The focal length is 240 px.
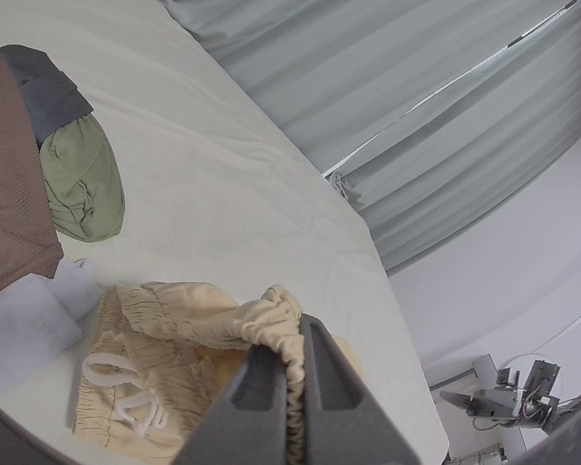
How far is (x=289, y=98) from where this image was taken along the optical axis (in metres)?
1.053

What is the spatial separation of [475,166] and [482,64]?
2.445 feet

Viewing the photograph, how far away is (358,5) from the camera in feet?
2.387

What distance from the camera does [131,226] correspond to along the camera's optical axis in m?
0.260

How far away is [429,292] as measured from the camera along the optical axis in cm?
196.6

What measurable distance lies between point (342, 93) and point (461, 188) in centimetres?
119.6

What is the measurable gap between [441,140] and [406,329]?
1.094 metres

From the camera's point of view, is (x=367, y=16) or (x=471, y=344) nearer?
(x=367, y=16)

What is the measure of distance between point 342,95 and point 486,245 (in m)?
1.822

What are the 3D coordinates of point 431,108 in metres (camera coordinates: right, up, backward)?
(0.799, 0.666, -1.107)

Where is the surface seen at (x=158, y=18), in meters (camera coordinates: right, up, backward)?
(-0.472, 0.726, -0.562)

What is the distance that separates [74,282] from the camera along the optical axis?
16.6cm

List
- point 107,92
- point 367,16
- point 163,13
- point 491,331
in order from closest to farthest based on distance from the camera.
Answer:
1. point 107,92
2. point 163,13
3. point 367,16
4. point 491,331

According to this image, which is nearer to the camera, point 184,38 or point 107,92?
point 107,92

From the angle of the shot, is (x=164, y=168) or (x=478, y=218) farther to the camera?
(x=478, y=218)

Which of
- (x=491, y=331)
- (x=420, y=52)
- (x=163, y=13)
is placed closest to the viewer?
(x=163, y=13)

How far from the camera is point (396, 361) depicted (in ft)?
2.498

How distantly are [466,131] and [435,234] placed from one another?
3.074 feet

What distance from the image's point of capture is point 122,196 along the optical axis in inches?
9.50

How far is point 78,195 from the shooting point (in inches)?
7.43

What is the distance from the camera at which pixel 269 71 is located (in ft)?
3.107

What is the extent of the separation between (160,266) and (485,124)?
1.801 m

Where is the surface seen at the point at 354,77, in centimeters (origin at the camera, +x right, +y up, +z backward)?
(31.4, 73.7, -97.9)
